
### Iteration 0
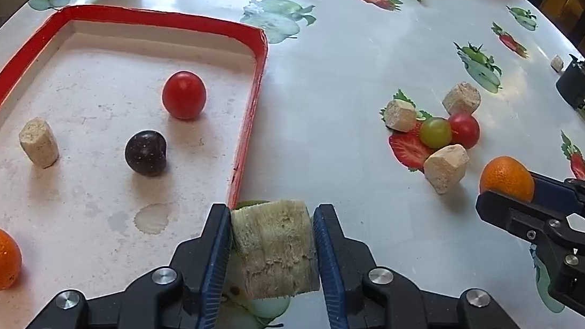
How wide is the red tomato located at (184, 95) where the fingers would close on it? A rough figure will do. Close to 31 mm.

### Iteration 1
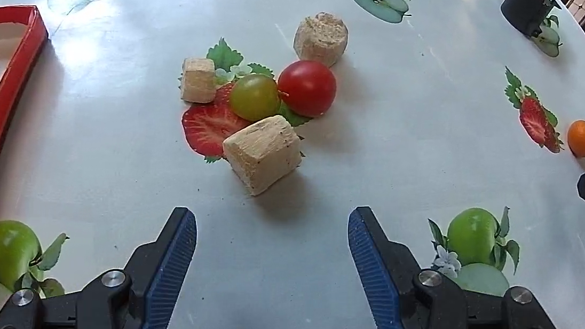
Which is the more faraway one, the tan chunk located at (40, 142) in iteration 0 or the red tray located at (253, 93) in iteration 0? The red tray, it's more distant.
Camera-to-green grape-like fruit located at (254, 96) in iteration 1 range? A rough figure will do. Looks like 171 mm.
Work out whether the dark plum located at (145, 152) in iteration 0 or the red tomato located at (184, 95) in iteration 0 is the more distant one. The red tomato lies farther out.
